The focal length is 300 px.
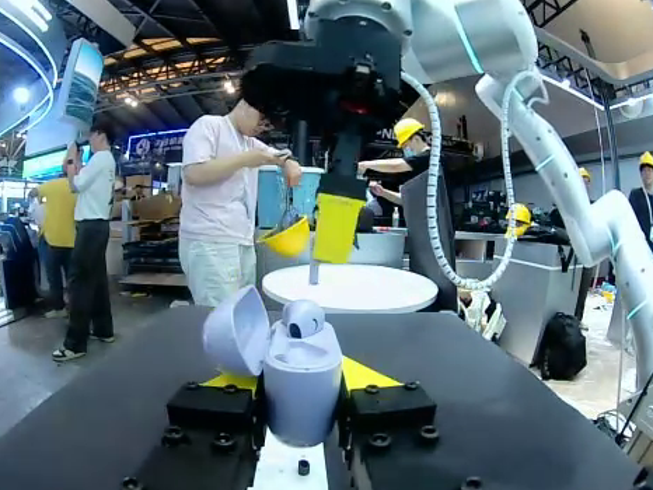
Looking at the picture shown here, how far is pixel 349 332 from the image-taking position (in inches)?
21.56

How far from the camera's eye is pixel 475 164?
549.0 cm

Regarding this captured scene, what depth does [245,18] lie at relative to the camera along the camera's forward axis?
11.416 feet

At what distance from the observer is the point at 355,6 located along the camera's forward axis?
0.175m

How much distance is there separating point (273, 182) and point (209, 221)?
0.449 meters

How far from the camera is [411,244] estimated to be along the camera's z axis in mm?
1416

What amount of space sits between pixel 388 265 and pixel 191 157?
42.35 inches

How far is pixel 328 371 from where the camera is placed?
0.085m

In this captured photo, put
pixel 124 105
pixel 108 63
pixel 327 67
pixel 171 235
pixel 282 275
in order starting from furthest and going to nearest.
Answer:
1. pixel 124 105
2. pixel 108 63
3. pixel 171 235
4. pixel 282 275
5. pixel 327 67

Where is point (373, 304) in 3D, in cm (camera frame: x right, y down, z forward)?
(13.4, 16.8, 81.9)

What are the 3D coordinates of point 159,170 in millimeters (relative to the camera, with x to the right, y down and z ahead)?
(-3290, -1510, 5047)

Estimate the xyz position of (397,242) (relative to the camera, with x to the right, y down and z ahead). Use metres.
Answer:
(0.380, -0.012, 1.554)

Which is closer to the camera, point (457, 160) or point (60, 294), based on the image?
point (60, 294)

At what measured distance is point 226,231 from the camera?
1.058 m

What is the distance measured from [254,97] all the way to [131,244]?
3303 millimetres

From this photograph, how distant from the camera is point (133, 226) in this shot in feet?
9.334

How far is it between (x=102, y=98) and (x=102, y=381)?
694.3cm

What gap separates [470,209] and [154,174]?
6.006 meters

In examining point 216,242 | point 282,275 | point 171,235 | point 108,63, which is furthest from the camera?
point 108,63

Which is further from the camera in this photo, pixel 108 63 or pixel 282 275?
pixel 108 63

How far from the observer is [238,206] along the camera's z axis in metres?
1.102

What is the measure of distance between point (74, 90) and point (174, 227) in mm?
1930
